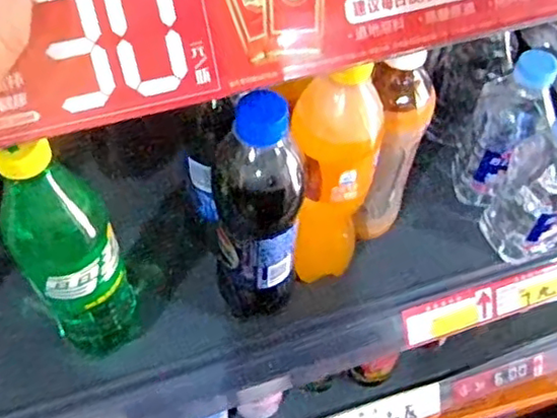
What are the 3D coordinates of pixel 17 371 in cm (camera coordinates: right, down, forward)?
(-23.6, 14.7, 58.0)

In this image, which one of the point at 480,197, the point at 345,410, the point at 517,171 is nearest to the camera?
the point at 517,171

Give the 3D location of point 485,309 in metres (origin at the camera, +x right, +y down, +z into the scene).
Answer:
(0.187, 0.091, 0.580)

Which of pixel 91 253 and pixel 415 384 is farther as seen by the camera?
pixel 415 384

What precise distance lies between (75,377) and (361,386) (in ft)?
1.246

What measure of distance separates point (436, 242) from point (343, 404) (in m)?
0.305

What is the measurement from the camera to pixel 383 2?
9.04 inches

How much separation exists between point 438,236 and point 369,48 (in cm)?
42.0

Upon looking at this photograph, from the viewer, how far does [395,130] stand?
461mm

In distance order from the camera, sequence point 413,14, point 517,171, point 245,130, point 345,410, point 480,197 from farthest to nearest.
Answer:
point 345,410 > point 480,197 > point 517,171 > point 245,130 > point 413,14

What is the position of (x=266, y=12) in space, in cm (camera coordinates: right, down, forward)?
(-0.4, -6.7, 21.8)

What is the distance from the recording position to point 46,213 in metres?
0.370

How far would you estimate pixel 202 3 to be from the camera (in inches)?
8.29

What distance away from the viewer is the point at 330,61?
23.2cm

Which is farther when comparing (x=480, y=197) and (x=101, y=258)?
(x=480, y=197)

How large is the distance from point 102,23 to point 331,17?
78mm

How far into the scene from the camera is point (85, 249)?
39.9 centimetres

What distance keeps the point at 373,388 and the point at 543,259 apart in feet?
1.098

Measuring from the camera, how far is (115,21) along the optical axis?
204 millimetres

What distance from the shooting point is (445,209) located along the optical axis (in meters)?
0.622

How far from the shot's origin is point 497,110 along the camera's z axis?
550 mm

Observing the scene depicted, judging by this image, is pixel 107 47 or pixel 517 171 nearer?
pixel 107 47

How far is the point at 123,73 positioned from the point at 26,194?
0.172m
